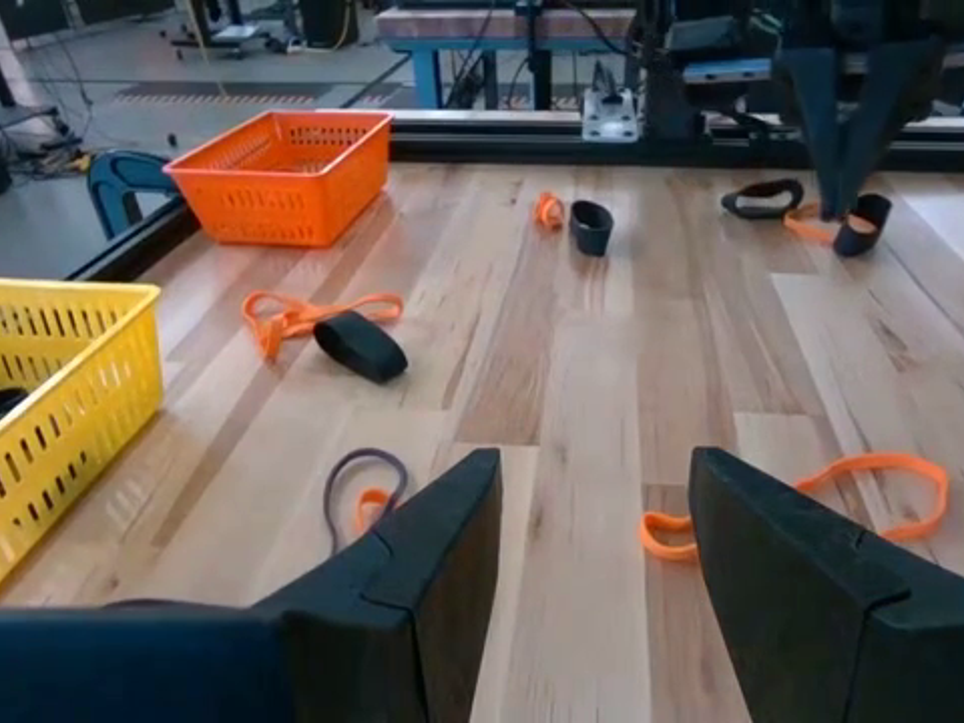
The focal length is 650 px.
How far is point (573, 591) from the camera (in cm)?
22.5
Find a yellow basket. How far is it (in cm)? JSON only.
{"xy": [55, 340], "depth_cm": 30.2}
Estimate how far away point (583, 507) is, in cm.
25.7
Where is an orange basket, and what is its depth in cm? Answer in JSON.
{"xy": [284, 179], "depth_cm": 42.0}
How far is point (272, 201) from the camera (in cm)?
43.3
